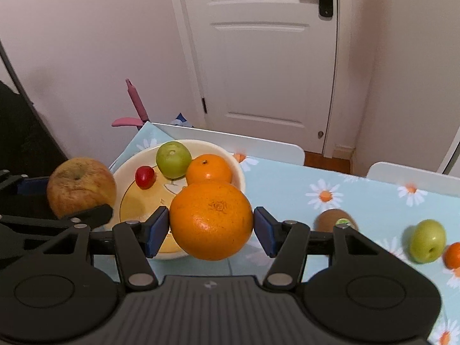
**Tell me the distance from the viewpoint to the kiwi. Give it in centimeters. Round it. Write numbers in words.**
twenty-four centimetres

**I'd like to know the width of the small red fruit at column 145, row 177. Give it in centimeters. Round it. Write numbers in words.**
three centimetres

**Where along the depth axis is the green fruit at column 174, row 160, counting from the camera, in centimeters? Round it. Write numbers in words.**
thirty-three centimetres

**What depth does the camera see the small red fruit at column 145, row 177 at, in centimeters? Round it. Write numbers in words.**
thirty-five centimetres

**Estimate the true distance between the bowl at column 238, row 171 and the daisy tablecloth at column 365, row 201. Give it in centimeters. Round it. Write numbers in words.**
nineteen centimetres

